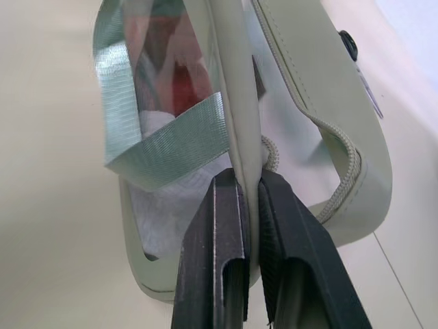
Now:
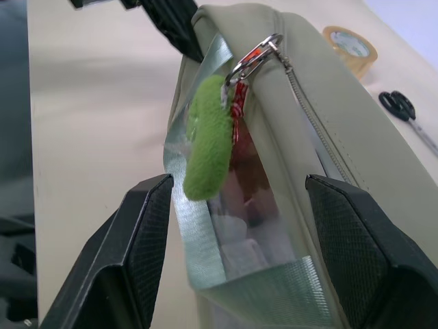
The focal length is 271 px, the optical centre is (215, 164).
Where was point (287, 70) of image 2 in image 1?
out of view
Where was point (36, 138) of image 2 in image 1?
out of view
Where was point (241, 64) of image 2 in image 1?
out of view
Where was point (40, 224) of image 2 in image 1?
out of view
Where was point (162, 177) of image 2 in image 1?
on the gripper
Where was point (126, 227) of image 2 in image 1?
on the gripper
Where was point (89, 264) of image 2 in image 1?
on the gripper
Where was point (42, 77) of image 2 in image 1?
out of view
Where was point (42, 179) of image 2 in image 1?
out of view
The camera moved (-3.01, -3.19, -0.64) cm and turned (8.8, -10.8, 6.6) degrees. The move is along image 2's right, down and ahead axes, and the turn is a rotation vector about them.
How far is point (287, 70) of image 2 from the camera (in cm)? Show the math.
In image 1: out of view, so can't triangulate
Estimated depth ≈ 12.1 cm
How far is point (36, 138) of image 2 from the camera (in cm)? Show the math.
In image 1: out of view, so can't triangulate
Estimated depth ≈ 26.0 cm
